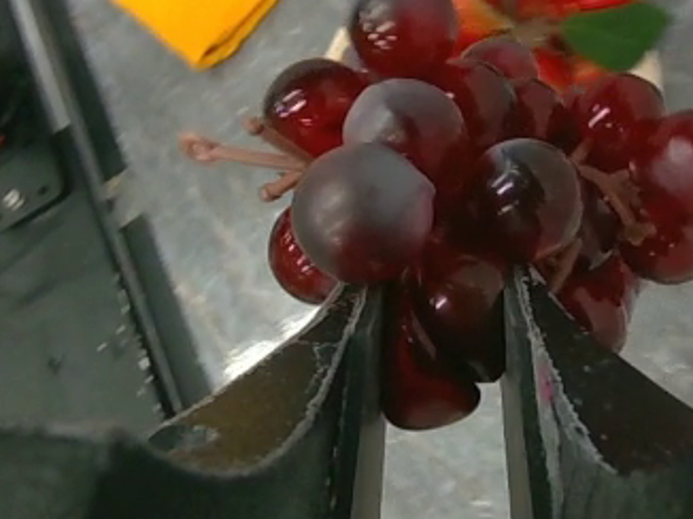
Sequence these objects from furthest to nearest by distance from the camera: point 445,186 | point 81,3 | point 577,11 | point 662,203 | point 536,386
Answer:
point 81,3 > point 577,11 > point 662,203 > point 445,186 > point 536,386

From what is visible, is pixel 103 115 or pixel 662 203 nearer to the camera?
pixel 662 203

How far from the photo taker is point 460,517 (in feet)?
1.514

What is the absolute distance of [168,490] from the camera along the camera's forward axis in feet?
0.147

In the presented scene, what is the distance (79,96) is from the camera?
61.4 centimetres

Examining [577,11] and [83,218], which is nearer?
[577,11]

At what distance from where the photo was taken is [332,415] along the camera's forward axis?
0.090m

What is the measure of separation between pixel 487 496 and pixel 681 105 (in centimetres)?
24.1

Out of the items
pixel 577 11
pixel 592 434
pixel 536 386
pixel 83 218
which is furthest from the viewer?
pixel 83 218

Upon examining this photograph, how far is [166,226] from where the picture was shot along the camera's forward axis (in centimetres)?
56.3

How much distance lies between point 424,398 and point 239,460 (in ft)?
0.206

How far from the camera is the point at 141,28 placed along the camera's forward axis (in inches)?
23.60

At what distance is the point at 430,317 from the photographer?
0.422 ft

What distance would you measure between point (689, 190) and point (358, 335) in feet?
0.251

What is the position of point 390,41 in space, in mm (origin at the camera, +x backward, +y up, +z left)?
(-147, 39, -8)

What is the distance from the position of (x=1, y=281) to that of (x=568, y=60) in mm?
414

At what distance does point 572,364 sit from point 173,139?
1.666 feet

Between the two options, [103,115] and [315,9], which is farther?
[103,115]

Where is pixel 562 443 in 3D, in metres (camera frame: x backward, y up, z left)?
(-0.079, -0.017, -0.020)

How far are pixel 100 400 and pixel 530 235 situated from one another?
47.3 centimetres

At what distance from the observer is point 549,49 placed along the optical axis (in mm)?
385

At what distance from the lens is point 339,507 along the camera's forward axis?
0.303 feet

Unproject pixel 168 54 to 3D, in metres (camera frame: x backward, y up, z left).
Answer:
(-0.587, 0.143, 0.122)
